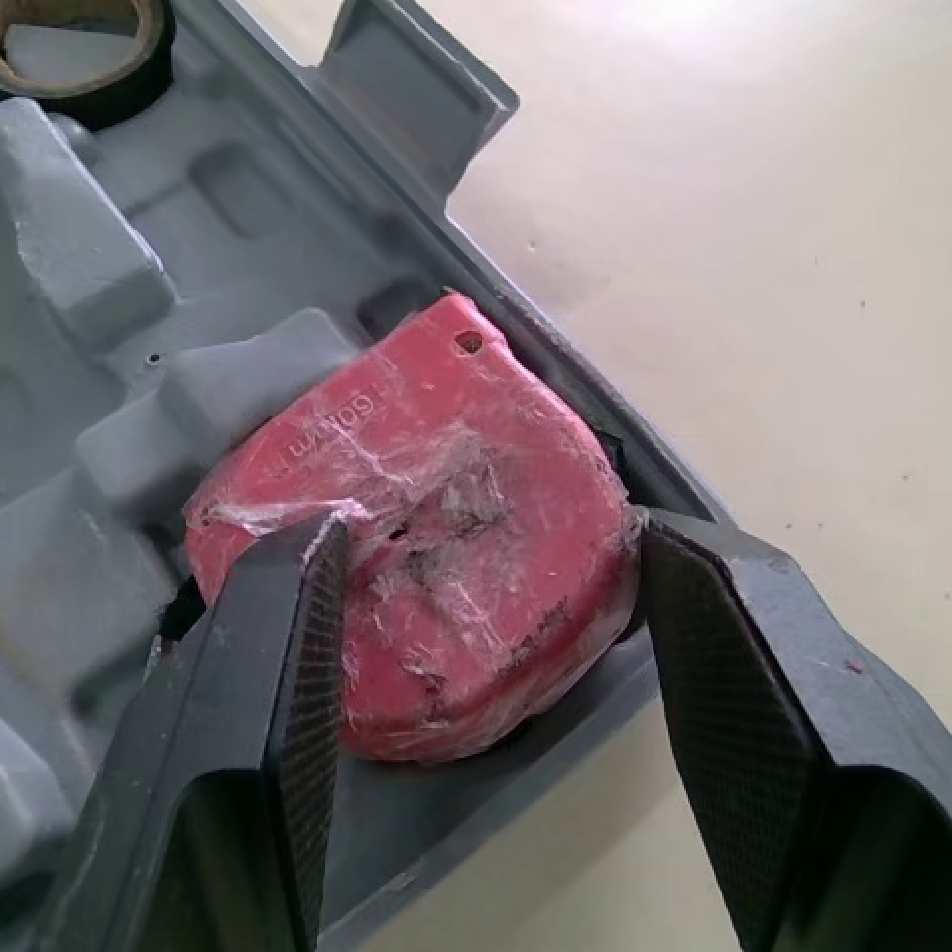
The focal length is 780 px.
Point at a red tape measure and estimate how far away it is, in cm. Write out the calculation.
Pixel: (439, 536)
Edge pixels: (292, 403), (566, 693)
Apparent size = sqrt((566 - 292)^2 + (693 - 403)^2) = 399 px
Real size ≈ 5.1 cm
Depth = focal length * real size / apparent size = 780 * 5.1 / 399 = 10.0 cm
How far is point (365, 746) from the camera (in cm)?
9.4
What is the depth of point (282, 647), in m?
0.067
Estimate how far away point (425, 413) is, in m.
0.101
